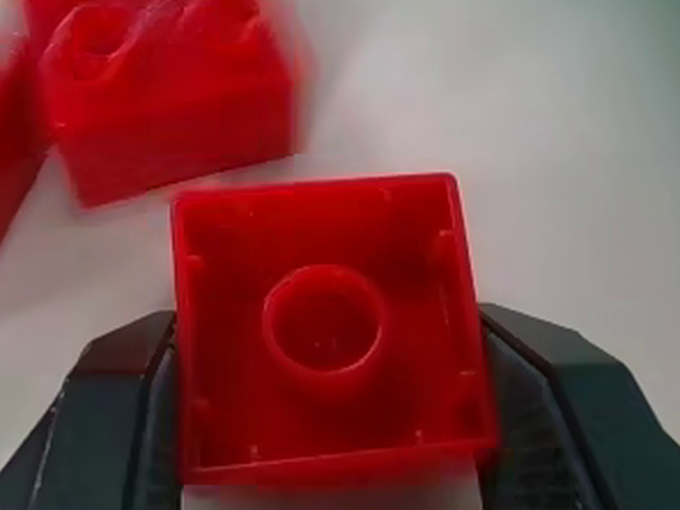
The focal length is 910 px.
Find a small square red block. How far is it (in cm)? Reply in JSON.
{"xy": [159, 44], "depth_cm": 10.9}
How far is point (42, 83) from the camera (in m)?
0.106
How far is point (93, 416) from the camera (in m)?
0.072
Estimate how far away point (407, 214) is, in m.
0.094
